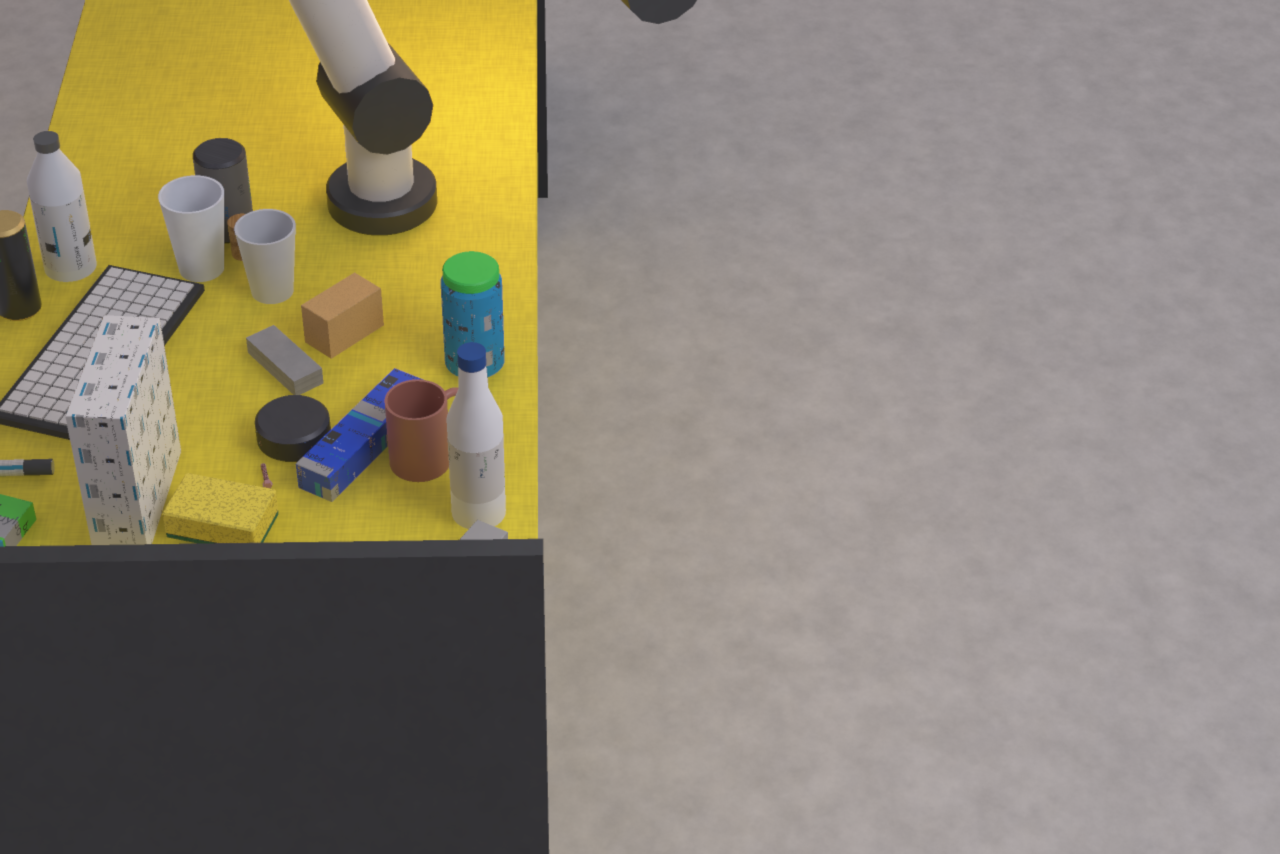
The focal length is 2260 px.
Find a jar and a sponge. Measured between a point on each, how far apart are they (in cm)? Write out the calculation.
Jar: pixel (472, 308), depth ≈ 260.0 cm
Sponge: pixel (219, 511), depth ≈ 244.9 cm
Offset in the image plane ≈ 34.9 cm
Depth offset = 260.0 - 244.9 = 15.1 cm
Distance = √(offset in the image plane² + depth offset²) = √(34.9² + 15.1²) = 38.0 cm
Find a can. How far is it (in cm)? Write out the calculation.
Location: (291, 426)
Opposite edges: (263, 452), (315, 399)
Size in the image = √((315 - 263)² + (452 - 399)²) = 74 px
Physical size ≈ 8.7 cm
Depth = focal length · physical size / size in the image = 2260 · 8.7 / 74 = 265.7 cm
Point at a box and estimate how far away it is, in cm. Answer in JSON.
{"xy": [124, 431], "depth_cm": 233.3}
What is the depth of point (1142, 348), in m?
4.04
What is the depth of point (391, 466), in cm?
255.4
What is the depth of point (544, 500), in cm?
371.9
